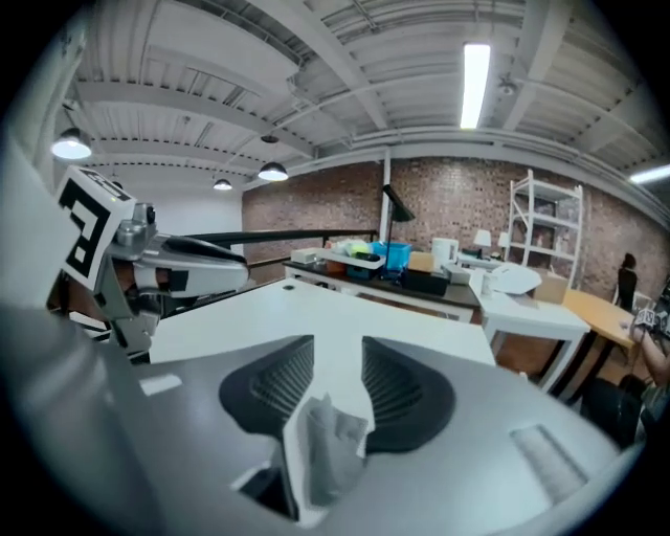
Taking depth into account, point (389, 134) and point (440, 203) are 1.38 meters apart.
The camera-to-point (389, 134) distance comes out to 2.05 meters.
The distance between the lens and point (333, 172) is 3.18 meters.
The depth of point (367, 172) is 2.78 meters.
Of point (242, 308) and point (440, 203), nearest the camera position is point (242, 308).
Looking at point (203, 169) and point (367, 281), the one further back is point (203, 169).
